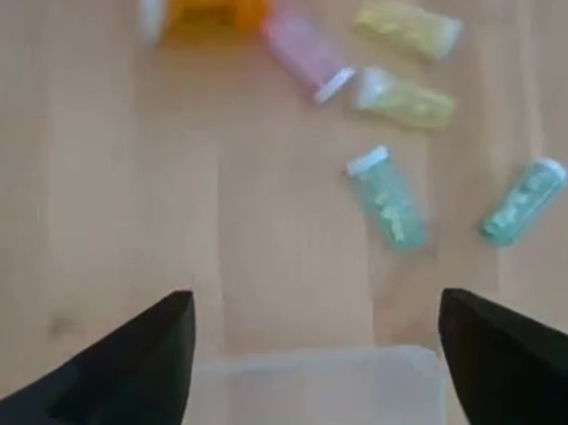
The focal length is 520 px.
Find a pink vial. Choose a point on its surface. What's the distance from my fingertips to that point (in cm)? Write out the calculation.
Where the fingertips would meet: pixel (317, 316), depth ≈ 10.9 cm
Pink vial: pixel (306, 53), depth ≈ 31.2 cm
Forward = object depth - fingertip depth = 31.2 - 10.9 = 20.3 cm
Right of the fingertips ≈ 1.3 cm
Down from the fingertips ≈ -12.4 cm
Distance = sqrt(forward^2 + right^2 + down^2) = sqrt(20.3^2 + 1.3^2 + (-12.4)^2) = 23.8 cm
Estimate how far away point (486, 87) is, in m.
0.36
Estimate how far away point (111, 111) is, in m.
0.29
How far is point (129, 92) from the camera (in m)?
0.29
